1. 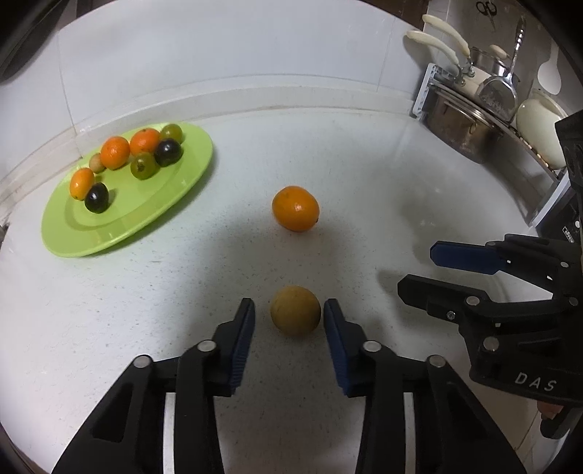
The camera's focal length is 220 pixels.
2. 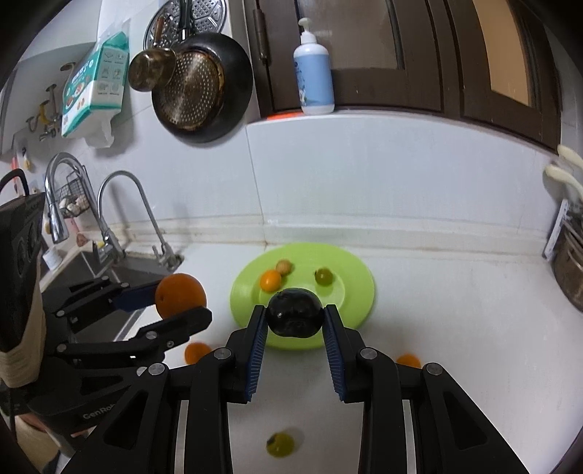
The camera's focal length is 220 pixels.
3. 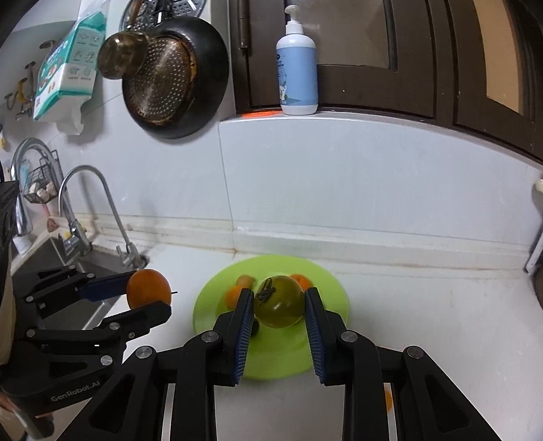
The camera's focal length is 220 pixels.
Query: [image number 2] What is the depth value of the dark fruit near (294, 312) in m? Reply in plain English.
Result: About 0.110 m.
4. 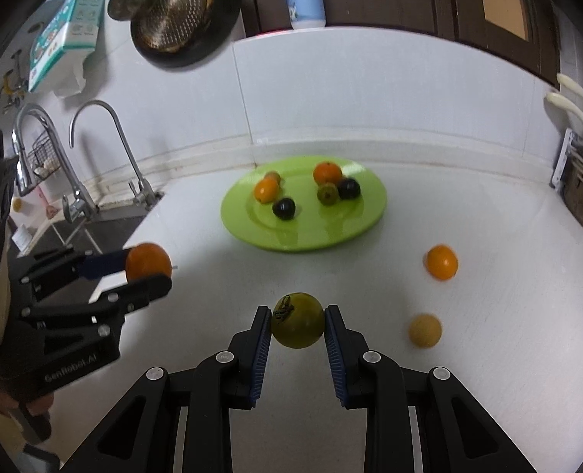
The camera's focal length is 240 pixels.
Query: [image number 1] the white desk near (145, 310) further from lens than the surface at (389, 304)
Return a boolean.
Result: false
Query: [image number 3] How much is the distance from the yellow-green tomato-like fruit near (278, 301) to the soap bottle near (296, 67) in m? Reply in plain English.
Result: Looks like 0.306 m.
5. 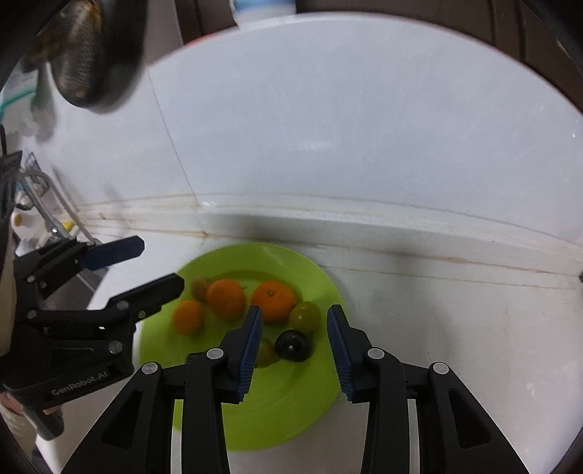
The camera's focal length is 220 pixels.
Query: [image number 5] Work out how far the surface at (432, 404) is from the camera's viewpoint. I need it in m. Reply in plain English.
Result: Close to 0.049 m.
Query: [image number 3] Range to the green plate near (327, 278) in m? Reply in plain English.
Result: Around 0.329 m.
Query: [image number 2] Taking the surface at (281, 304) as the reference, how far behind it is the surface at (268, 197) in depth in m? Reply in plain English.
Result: It's 0.314 m deeper.
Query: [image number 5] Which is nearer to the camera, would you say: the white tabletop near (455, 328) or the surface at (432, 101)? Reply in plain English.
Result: Pretty sure it's the surface at (432, 101).
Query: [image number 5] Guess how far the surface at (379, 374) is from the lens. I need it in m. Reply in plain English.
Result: About 0.066 m from the camera.
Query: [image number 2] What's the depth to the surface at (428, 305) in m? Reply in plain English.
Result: Estimated at 0.289 m.
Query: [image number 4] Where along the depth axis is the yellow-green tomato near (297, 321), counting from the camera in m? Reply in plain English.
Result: 0.108 m from the camera.
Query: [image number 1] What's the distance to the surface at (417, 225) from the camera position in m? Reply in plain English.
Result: Its depth is about 0.192 m.
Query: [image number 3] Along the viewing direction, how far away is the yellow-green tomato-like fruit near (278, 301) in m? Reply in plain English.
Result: Around 0.108 m.
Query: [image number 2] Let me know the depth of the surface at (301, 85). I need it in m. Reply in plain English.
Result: 0.298 m.
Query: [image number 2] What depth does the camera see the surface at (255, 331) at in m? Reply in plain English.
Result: 0.095 m.
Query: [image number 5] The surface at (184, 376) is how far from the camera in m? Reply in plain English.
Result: 0.066 m, roughly.
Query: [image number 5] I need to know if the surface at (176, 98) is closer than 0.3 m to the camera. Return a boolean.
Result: true
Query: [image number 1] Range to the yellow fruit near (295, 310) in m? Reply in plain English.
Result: It's roughly 0.111 m from the lens.
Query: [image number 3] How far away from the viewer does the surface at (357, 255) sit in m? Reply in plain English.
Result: The depth is 0.374 m.
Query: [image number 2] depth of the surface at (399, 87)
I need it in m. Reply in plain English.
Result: Roughly 0.296 m.
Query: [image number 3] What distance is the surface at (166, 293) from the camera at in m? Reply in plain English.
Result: Estimated at 0.144 m.
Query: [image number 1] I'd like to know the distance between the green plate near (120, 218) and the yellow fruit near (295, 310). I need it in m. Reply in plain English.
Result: 0.163 m or so.
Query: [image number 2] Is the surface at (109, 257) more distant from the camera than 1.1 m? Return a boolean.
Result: false
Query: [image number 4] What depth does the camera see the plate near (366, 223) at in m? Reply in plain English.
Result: About 0.244 m.
